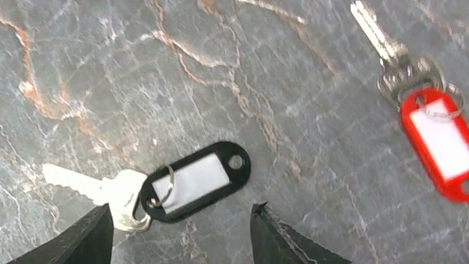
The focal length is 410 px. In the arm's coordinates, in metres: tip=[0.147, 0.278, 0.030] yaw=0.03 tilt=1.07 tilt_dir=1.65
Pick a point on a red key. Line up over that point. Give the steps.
Red key: pixel (456, 162)
Spot straight below the gripper: (185, 217)
Gap right in the picture ≈ 0.108 m
Gap up in the picture ≈ 0.021 m
Picture right, in the arm's axes = (cos(yaw), sin(yaw)) = (cos(0.03), sin(0.03)) = (1.000, 0.030)
Picture up, in the arm's axes = (-sin(yaw), cos(yaw)) = (-0.030, 1.000)
Move = gap right * picture right + gap up * picture up = 0.108 * (1.000, 0.030) + 0.021 * (-0.030, 1.000) = (0.107, 0.024) m
Goal = tip + move = (0.147, 0.278) + (0.107, 0.024) = (0.254, 0.302) m
Length of the move = sqrt(0.107^2 + 0.024^2) = 0.110 m
Lined up before moving (within 0.02 m)? 0.110 >= 0.02, so no
